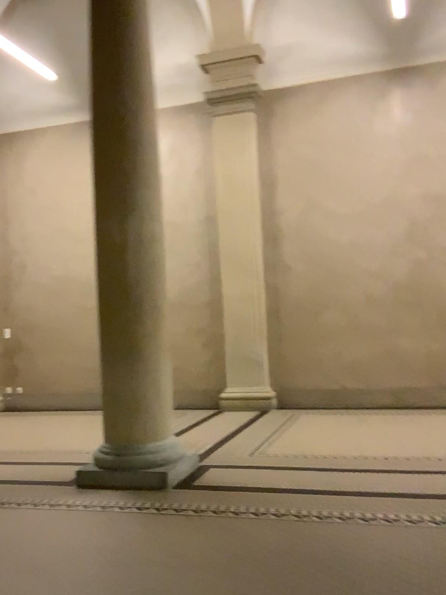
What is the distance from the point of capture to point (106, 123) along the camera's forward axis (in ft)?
15.0

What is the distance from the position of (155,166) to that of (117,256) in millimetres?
735

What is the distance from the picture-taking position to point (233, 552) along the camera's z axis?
120 inches

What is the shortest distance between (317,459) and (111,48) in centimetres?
346

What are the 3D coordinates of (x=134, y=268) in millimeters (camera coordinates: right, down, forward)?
(-643, -213, 4507)

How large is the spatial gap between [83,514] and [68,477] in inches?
32.3

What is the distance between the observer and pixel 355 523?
3458mm

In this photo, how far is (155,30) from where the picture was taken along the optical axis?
481 cm

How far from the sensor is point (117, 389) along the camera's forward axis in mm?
4540

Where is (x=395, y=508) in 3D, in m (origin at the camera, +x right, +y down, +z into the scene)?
(1.03, 1.26, 3.70)

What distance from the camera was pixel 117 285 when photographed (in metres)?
4.58

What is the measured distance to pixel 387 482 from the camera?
166 inches

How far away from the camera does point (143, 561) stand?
2966mm

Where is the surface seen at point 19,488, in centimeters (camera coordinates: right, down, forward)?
(-145, 136, 434)

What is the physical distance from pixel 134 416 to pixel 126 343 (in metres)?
0.53

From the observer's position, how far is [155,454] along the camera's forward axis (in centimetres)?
447
